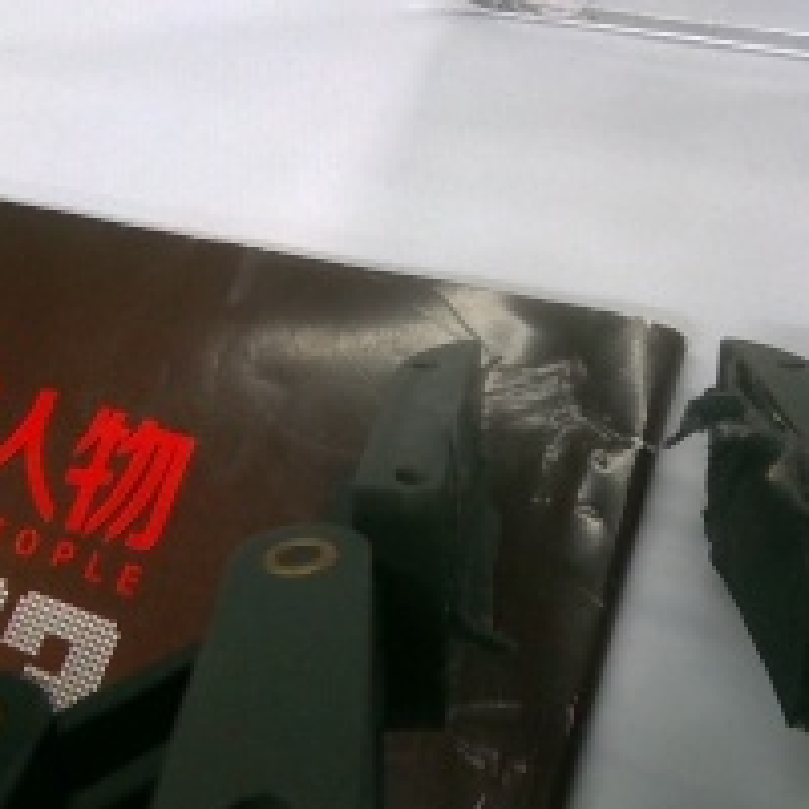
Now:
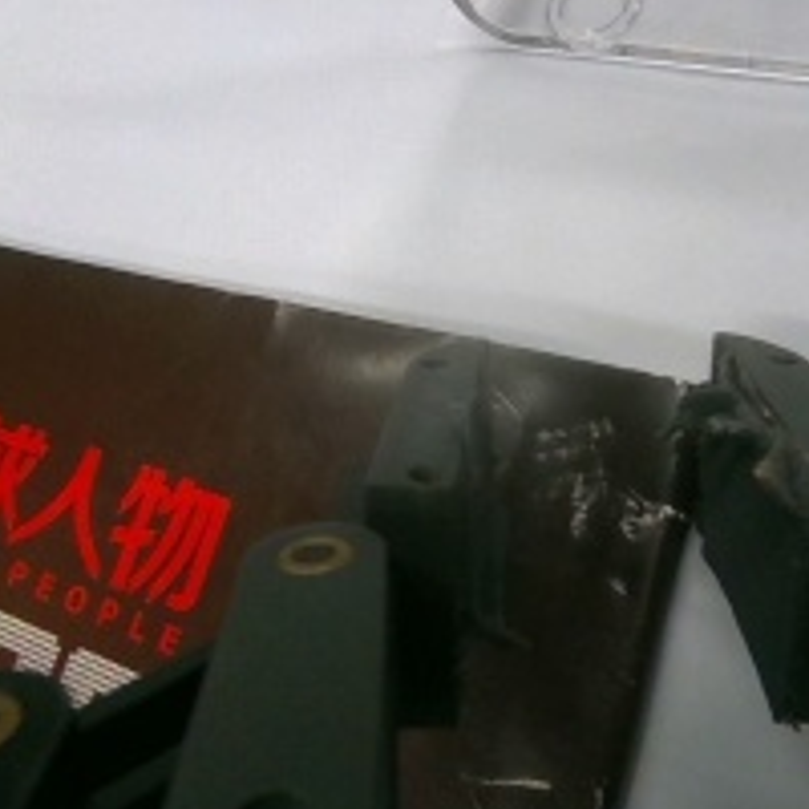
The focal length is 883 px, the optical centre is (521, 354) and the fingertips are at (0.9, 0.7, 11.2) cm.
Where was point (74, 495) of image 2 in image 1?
[26, 438]
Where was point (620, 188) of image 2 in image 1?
[590, 144]
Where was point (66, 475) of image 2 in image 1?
[17, 418]
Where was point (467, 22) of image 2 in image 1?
out of view
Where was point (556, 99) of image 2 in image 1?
[527, 60]
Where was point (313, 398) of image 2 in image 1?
[281, 343]
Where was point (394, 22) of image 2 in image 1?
out of view
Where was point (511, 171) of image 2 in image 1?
[482, 127]
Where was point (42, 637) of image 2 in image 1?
out of view
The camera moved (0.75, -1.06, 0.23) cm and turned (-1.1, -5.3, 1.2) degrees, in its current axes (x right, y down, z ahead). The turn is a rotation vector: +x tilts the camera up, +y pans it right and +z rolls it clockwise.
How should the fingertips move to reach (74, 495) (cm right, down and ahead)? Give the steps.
Match in image 1: (26, 438)
Lens distortion: small
Corrected for the turn = (26, 438) rotated by (1.1, 5.3, -1.2) degrees = (131, 427)
Disparity in y = 427 - 495 = -68 px
Pixels from centre = 427 - 354 = 73 px
Depth = (focal length · move down - pixels from centre · move ahead) / disparity = (883 · (-1.06) - 73 · 0.23) / (-68) = (-935.98 - 16.79) / (-68) = -952.77 / (-68) = 14.0 cm
Right of the camera = (x - centre x) · depth / focal length = (74 - 521) · 14.0 / 883 = -7.1 cm
Down from the camera = (y - centre y) · depth / focal length = (495 - 354) · 14.0 / 883 = 2.2 cm
From the fingertips = (right, down, depth) - fingertips = (-7.1, 2.2, 14.0) - (0.9, 0.7, 11.2) = (-8.0, 1.5, 2.8) cm
Would closing now pinch that exact spot? no
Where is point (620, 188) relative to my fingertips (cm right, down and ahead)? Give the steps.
Match in image 1: (590, 144)
Lens distortion: small
Corrected for the turn = (590, 144) rotated by (1.1, 5.3, -1.2) degrees = (669, 121)
Disparity in y = 121 - 188 = -67 px
Pixels from centre = 121 - 354 = -233 px
Depth = (focal length · move down - pixels from centre · move ahead) / disparity = (883 · (-1.06) - (-233) · 0.23) / (-67) = (-935.98 - (-53.59)) / (-67) = -882.39 / (-67) = 13.2 cm
Right of the camera = (x - centre x) · depth / focal length = (620 - 521) · 13.2 / 883 = 1.5 cm
Down from the camera = (y - centre y) · depth / focal length = (188 - 354) · 13.2 / 883 = -2.5 cm
From the fingertips = (right, down, depth) - fingertips = (1.5, -2.5, 13.2) - (0.9, 0.7, 11.2) = (0.6, -3.2, 2.0) cm
Would closing now pinch that exact spot? no
